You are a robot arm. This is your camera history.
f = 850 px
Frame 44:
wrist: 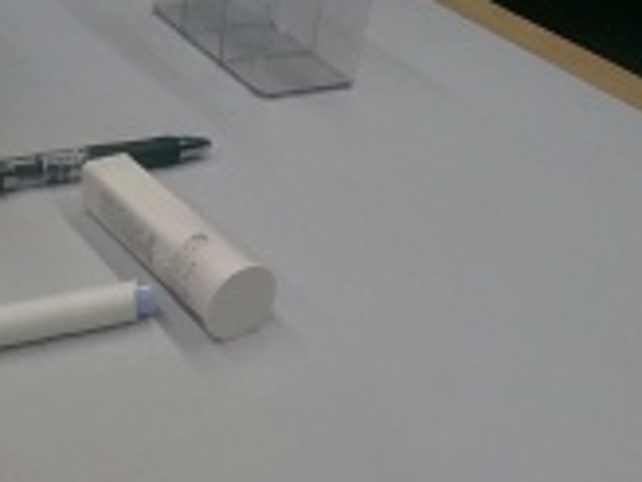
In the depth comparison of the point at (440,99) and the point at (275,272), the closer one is the point at (275,272).
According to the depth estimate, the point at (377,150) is 39.8 cm from the camera.
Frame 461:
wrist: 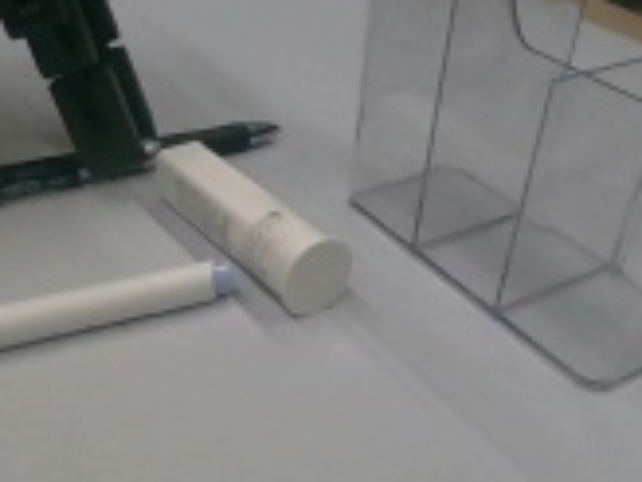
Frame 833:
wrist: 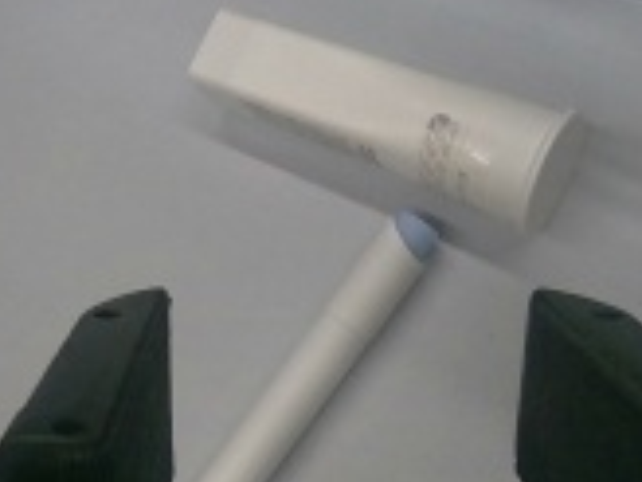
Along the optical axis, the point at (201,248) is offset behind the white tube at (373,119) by 3.0 cm.
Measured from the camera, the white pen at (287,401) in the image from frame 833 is 18.4 cm away.
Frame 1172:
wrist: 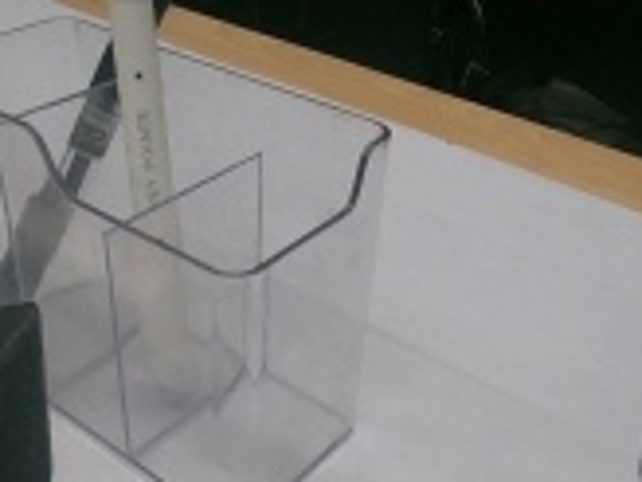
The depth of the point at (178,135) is 25.8 cm.
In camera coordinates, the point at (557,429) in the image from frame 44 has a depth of 26.0 cm.
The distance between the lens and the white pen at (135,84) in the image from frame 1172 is 23.7 cm.
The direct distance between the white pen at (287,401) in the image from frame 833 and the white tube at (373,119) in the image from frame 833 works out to 6.3 cm.
